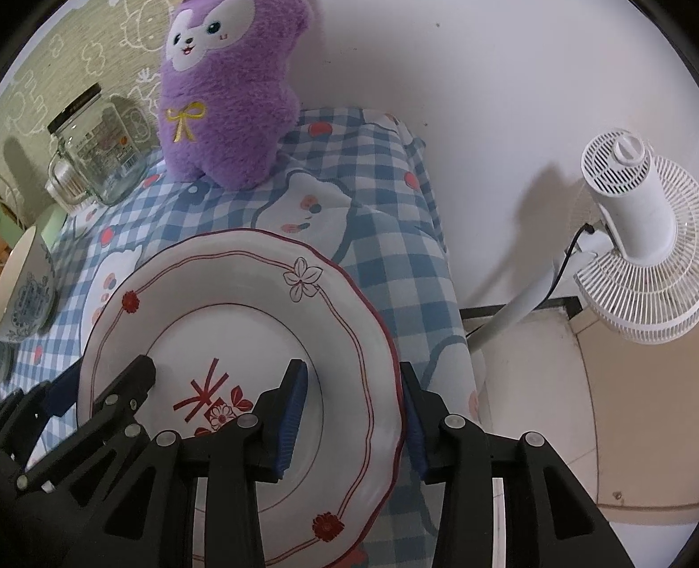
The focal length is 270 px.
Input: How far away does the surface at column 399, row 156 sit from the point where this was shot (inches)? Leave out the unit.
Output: 8.4
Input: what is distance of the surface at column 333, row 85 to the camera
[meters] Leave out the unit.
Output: 0.240
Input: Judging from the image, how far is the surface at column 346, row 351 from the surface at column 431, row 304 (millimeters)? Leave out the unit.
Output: 54
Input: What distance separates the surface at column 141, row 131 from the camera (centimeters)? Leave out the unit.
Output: 22.7
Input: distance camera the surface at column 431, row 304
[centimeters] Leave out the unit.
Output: 13.6
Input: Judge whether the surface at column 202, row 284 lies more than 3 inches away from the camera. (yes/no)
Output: Yes.
